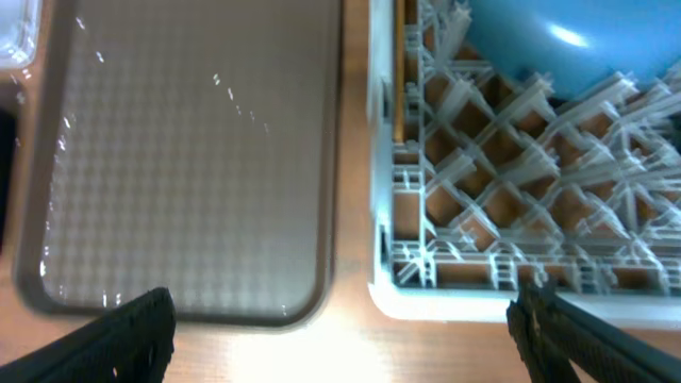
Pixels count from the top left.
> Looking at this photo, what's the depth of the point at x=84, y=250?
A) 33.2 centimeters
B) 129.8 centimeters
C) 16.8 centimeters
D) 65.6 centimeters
A)
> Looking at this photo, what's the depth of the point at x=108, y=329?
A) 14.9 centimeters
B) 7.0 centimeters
B)
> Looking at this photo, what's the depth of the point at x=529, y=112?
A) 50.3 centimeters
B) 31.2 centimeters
B)
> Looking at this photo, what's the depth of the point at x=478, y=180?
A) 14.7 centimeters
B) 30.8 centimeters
B)
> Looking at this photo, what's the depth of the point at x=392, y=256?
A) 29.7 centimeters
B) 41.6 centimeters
A)
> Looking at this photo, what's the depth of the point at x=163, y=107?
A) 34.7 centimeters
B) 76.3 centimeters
A)
